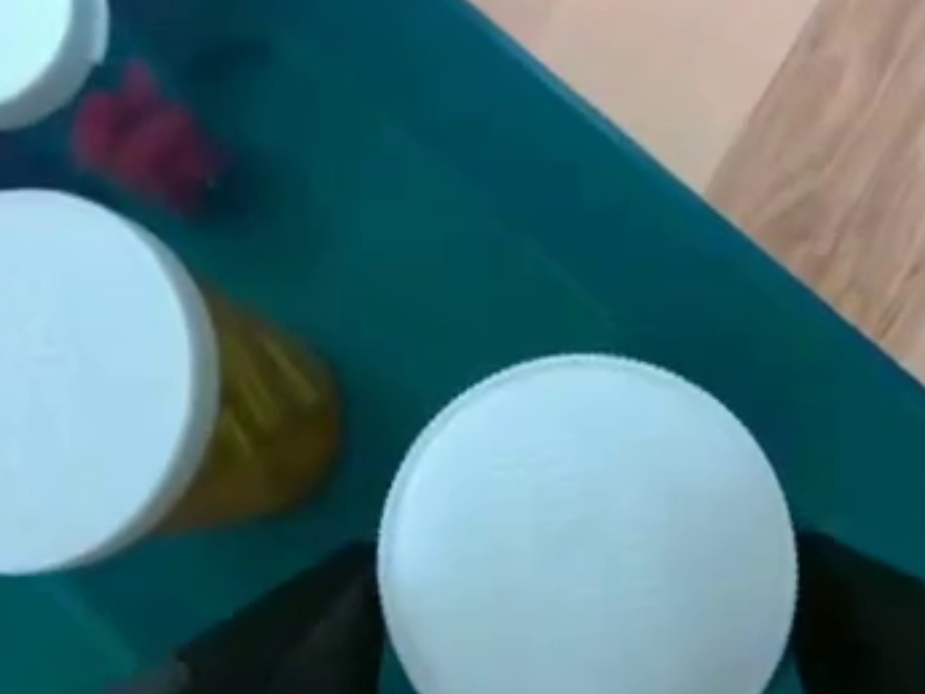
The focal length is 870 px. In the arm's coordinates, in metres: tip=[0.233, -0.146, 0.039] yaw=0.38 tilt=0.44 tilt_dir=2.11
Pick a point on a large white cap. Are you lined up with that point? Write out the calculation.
Large white cap: at (588, 564)
Spot straight below the gripper: (578, 575)
Offset right in the image ≈ 0.000 m
Offset up in the image ≈ 0.003 m
Image right, in the arm's axes = (cos(yaw), sin(yaw)) = (cos(0.38), sin(0.38)) = (0.929, 0.371)
Image up, in the arm's axes = (-sin(yaw), cos(yaw)) = (-0.371, 0.929)
Move = offset right · image right + offset up · image up = 0.000 · (0.929, 0.371) + 0.003 · (-0.371, 0.929) = (-0.001, 0.003) m
Goal = tip + move = (0.233, -0.146) + (-0.001, 0.003) = (0.232, -0.143) m
Length of the move = √((-0.001)² + 0.003²) = 0.003 m
Lined up (within 0.02 m)? 0.003 < 0.02, so yes
